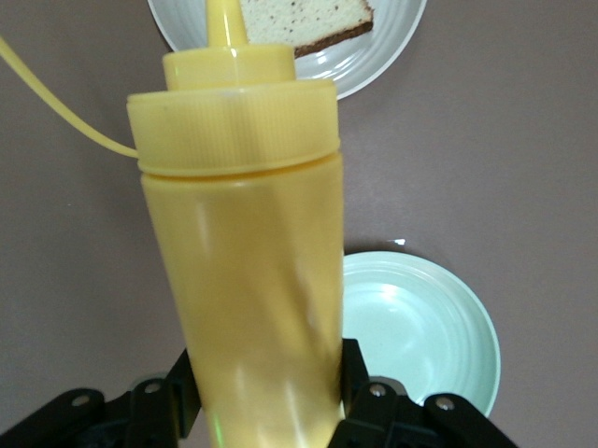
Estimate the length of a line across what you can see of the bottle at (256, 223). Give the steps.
True span ≈ 4.8 cm
Opposite edges: (155, 232), (342, 217)
Apparent span = √((342 - 155)² + (232 - 217)²) = 188 px
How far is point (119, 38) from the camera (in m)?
0.271
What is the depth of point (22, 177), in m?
0.281
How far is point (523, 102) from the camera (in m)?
0.287
